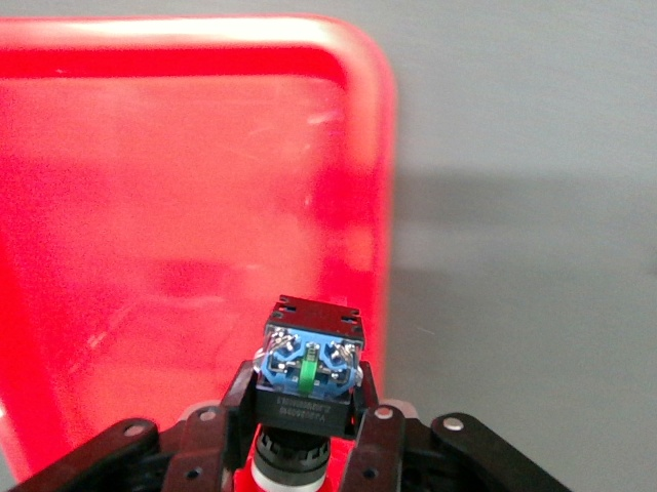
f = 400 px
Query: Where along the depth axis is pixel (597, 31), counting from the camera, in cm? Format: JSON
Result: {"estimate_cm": 21.0}
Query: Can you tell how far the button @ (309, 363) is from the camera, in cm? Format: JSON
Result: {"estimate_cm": 13.4}
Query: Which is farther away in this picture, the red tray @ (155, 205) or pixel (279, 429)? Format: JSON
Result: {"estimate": "red tray @ (155, 205)"}
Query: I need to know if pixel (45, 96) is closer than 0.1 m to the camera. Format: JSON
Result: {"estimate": false}
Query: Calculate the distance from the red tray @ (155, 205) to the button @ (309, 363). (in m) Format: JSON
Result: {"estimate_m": 0.168}
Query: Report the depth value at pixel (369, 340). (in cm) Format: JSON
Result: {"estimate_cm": 26.5}
